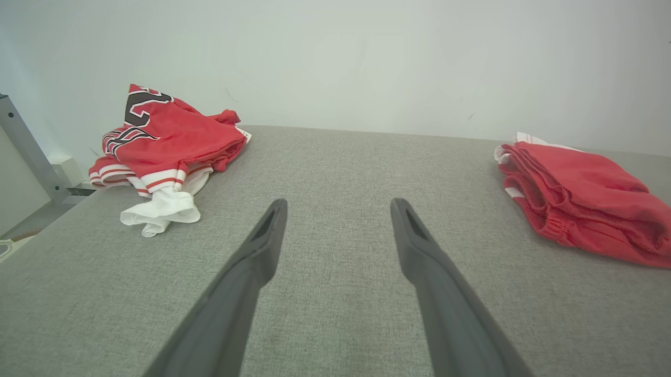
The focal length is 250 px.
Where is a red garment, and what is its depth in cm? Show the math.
Position in the image: (169, 140)
Opposite edges: (108, 133), (225, 164)
Size in the image = √((225 - 108)² + (164 - 133)²) = 121 px
Physical size ≈ 14.5 cm
Depth = focal length · physical size / size in the image = 250 · 14.5 / 121 = 30.0 cm
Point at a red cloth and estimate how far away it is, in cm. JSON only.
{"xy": [593, 210], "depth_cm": 20.8}
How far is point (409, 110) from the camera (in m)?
0.601
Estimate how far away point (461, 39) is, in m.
0.516
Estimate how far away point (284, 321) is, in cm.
17.8
